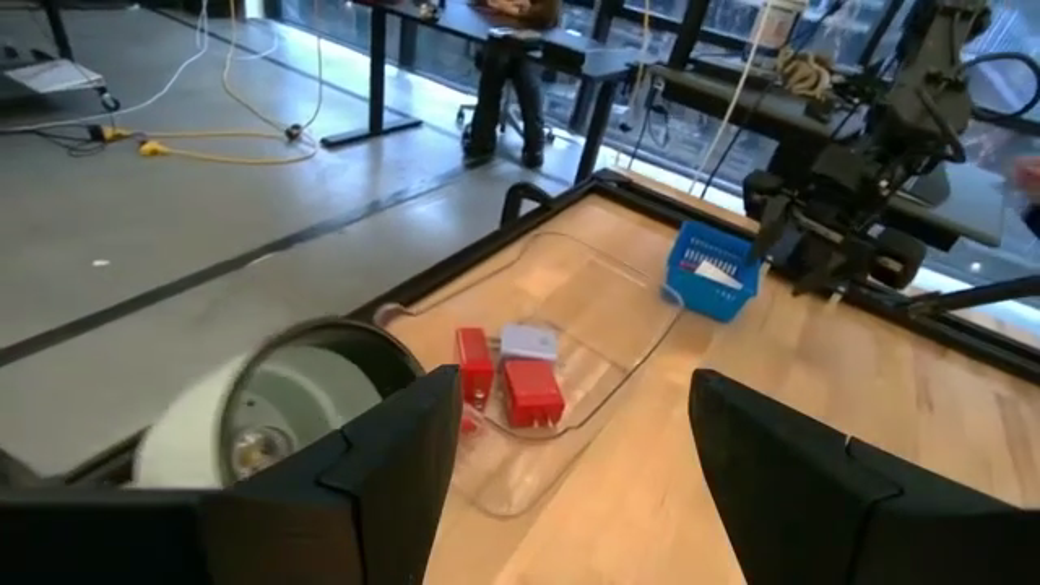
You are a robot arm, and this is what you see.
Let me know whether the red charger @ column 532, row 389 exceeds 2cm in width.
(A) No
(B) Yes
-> B
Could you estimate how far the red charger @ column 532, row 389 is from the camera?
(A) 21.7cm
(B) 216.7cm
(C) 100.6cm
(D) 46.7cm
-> D
